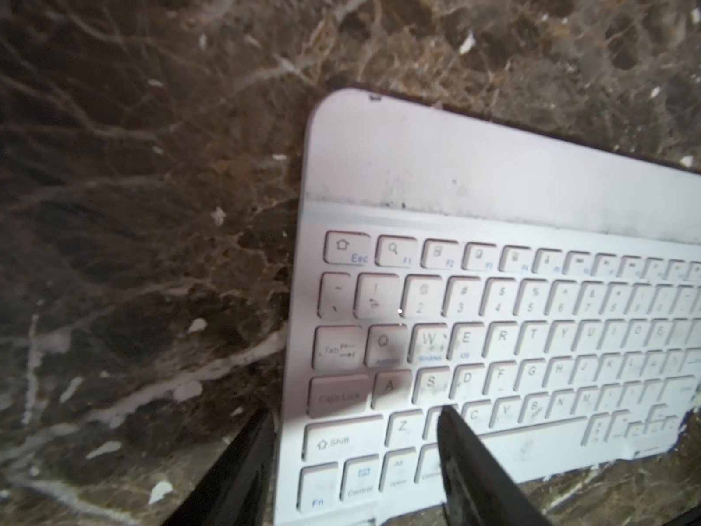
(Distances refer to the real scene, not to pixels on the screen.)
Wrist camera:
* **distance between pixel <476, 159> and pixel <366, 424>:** 9.6 cm
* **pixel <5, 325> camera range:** 7.5 cm
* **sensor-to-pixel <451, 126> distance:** 9.2 cm
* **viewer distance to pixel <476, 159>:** 9.7 cm
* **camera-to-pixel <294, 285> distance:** 9.0 cm
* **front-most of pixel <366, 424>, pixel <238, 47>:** Pixel <238, 47>
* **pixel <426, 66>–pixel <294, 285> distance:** 7.3 cm
